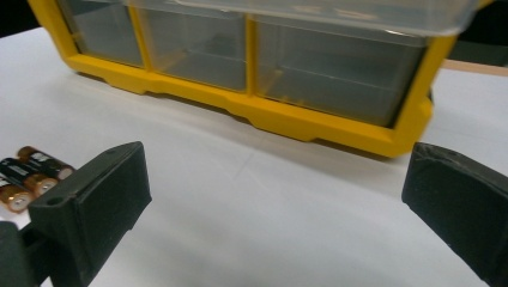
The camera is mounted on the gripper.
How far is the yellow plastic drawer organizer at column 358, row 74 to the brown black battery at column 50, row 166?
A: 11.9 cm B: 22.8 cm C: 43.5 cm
B
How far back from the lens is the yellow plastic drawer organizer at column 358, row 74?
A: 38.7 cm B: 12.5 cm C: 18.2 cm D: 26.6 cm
C
